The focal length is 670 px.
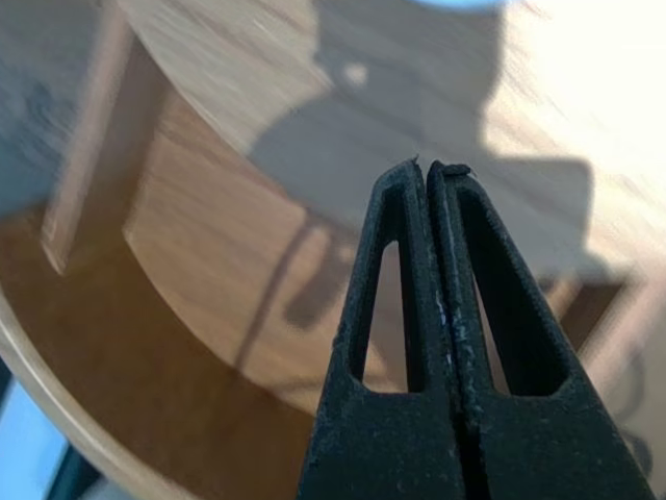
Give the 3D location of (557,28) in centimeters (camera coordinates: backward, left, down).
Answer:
(-22.0, -7.6, -7.5)

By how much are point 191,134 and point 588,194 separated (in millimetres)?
216

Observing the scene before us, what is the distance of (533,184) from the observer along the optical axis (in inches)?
9.26

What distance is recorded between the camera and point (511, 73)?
0.228 m

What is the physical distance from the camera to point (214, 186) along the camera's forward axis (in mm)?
374

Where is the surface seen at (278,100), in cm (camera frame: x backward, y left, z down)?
(-25.5, 2.1, -5.8)

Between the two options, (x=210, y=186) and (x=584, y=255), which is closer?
(x=584, y=255)

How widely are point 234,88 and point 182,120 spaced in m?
0.108

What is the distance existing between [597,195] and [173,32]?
17.2cm

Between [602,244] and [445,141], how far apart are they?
6.6 cm

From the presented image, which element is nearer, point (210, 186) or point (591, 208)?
point (591, 208)

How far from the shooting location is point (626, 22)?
8.38 inches

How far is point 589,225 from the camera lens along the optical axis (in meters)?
0.232

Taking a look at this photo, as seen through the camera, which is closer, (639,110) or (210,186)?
(639,110)

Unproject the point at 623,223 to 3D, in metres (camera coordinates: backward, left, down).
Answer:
(-0.229, -0.102, -0.009)

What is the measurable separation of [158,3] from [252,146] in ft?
0.218

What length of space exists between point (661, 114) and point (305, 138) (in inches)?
5.00

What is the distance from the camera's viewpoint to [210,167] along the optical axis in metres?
0.370

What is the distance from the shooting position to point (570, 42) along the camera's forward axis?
0.220m

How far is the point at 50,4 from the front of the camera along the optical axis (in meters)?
0.886

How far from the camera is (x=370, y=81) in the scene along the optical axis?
243mm
